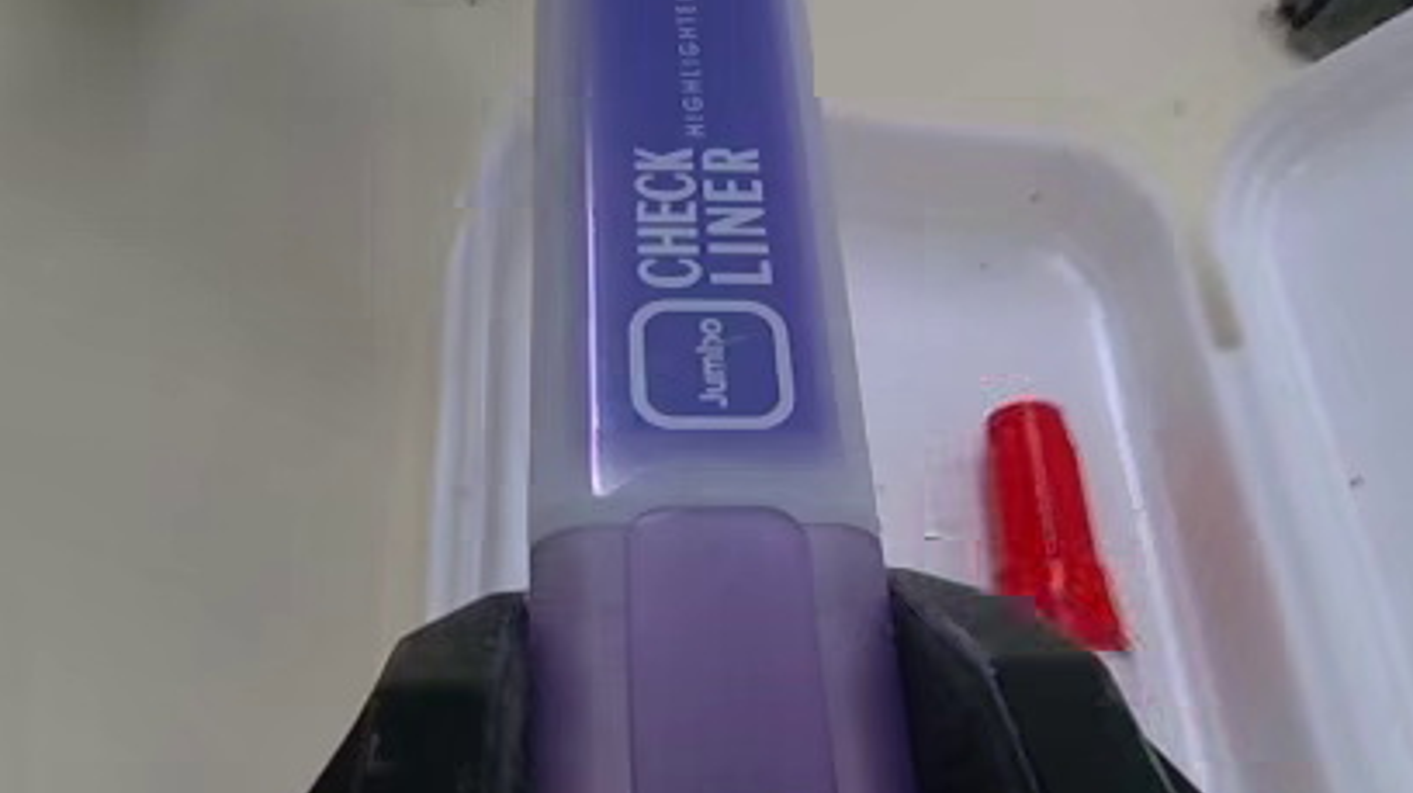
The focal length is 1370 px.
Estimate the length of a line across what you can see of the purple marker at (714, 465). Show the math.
Actual size ~ 2.4 cm
Edge pixels: (530, 467), (866, 464)
Size in the image = sqrt((866 - 530)**2 + (467 - 464)**2) = 336 px
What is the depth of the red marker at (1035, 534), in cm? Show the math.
Actual size ~ 1.1 cm
Edge pixels: (991, 547), (1088, 520)
Size in the image = sqrt((1088 - 991)**2 + (547 - 520)**2) = 101 px
Distance from the camera = focal length * actual size / size in the image = 1370 * 1.1 / 101 = 14.9 cm
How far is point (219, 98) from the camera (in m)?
0.17
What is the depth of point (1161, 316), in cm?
18.0
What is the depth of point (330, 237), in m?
0.17
